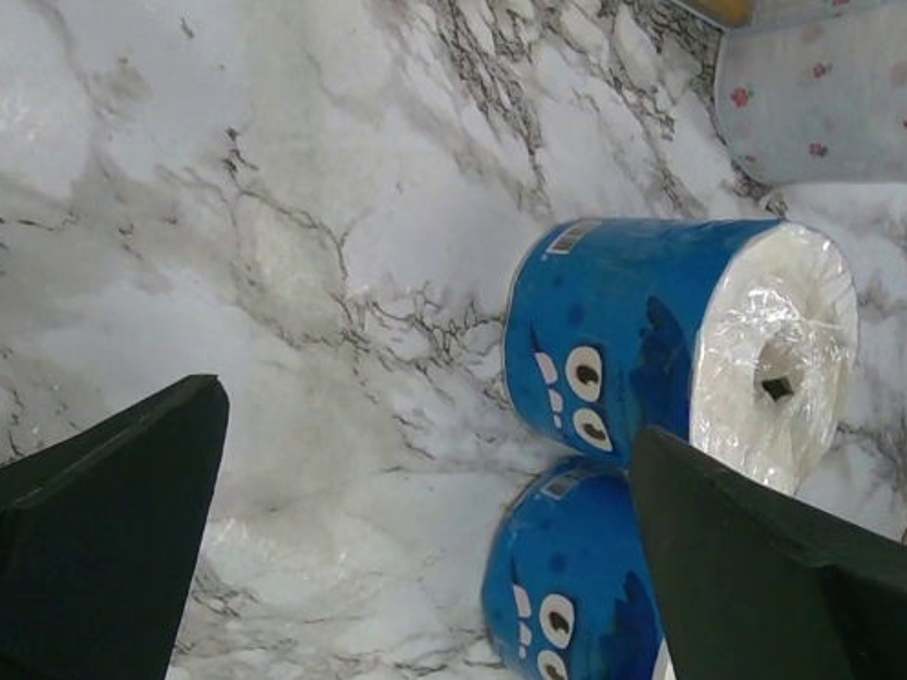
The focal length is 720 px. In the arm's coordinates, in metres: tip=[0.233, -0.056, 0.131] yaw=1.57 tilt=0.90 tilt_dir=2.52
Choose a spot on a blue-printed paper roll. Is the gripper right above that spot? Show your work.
Blue-printed paper roll: at (706, 331)
Going straight down, the gripper lands at: (220, 356)
Gap right in the picture ≈ 0.126 m
Gap up in the picture ≈ 0.009 m
Picture right, in the arm's axes = (cos(yaw), sin(yaw)) = (cos(1.57), sin(1.57)) = (0.001, 1.000)
Picture up, in the arm's axes = (-sin(yaw), cos(yaw)) = (-1.000, 0.001)
Move = gap right × picture right + gap up × picture up = 0.126 × (0.001, 1.000) + 0.009 × (-1.000, 0.001) = (-0.009, 0.126) m
New position = tip + move = (0.233, -0.056) + (-0.009, 0.126) = (0.224, 0.070) m
Length of the move = √((-0.009)² + 0.126²) = 0.126 m
Lined up (within 0.02 m)? 0.126 ≥ 0.02, so no
